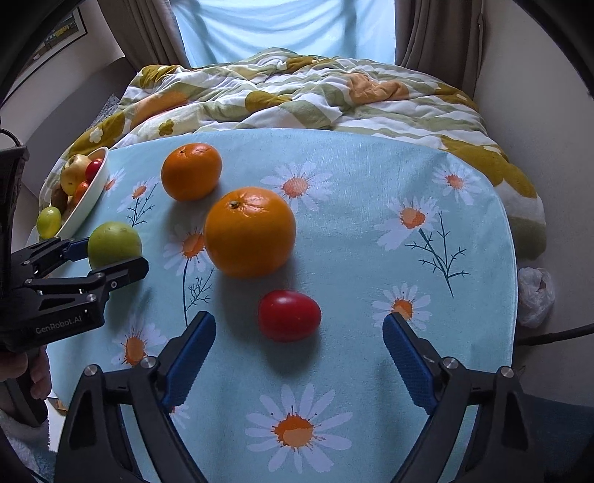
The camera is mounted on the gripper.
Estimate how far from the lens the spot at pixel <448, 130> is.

About 44.2 centimeters from the camera.

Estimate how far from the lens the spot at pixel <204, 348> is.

About 9.7 centimeters from the camera.

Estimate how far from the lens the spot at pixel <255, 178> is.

About 19.7 centimeters from the camera.

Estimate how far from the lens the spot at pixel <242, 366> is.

About 12.8 centimeters from the camera.

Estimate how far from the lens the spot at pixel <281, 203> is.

About 13.0 centimeters from the camera.

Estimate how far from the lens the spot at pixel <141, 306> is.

About 15.3 centimeters from the camera.

